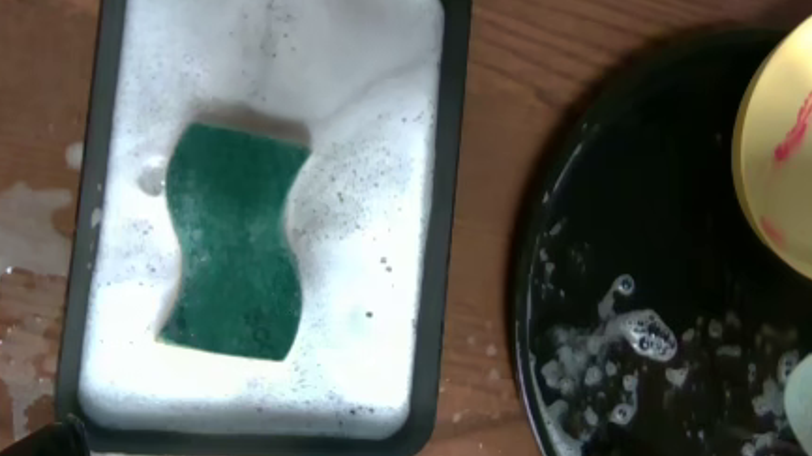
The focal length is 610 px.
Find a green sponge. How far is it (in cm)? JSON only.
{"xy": [233, 241], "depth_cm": 30.7}
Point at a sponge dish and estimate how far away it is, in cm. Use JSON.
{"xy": [98, 181], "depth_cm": 31.1}
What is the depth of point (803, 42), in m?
0.376
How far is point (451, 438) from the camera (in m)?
0.357
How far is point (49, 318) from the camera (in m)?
0.320
